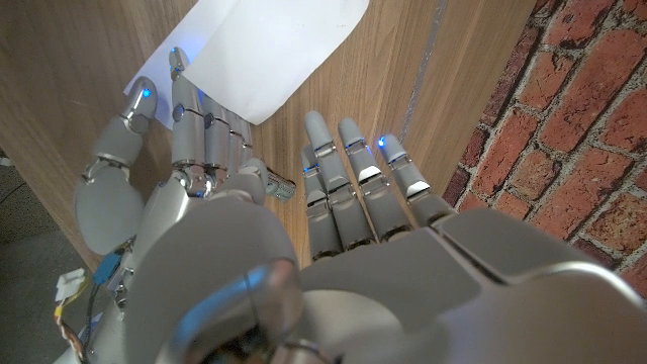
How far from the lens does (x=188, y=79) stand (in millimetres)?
178

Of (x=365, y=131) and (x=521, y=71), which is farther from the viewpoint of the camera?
(x=521, y=71)

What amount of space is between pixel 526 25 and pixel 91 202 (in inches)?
27.21

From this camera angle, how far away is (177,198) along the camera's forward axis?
0.16m

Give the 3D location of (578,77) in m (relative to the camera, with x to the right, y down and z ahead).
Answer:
(0.451, -0.176, 0.391)

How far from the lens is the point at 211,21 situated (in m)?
0.19

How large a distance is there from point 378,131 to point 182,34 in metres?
0.29

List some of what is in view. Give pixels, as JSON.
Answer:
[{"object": "curled paper", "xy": [273, 51]}]

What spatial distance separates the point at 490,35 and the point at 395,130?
9.00 inches

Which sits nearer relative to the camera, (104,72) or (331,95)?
(104,72)

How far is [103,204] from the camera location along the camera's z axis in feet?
0.52

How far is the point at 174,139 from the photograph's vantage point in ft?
0.56

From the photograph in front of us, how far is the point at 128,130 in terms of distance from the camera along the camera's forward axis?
0.16 metres

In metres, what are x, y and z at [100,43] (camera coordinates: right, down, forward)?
(-0.166, -0.101, 0.171)

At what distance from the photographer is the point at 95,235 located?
0.16 metres

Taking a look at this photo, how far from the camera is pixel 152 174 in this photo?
9.21 inches

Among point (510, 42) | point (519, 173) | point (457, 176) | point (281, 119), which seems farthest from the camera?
point (457, 176)

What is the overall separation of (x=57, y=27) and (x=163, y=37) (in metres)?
0.06
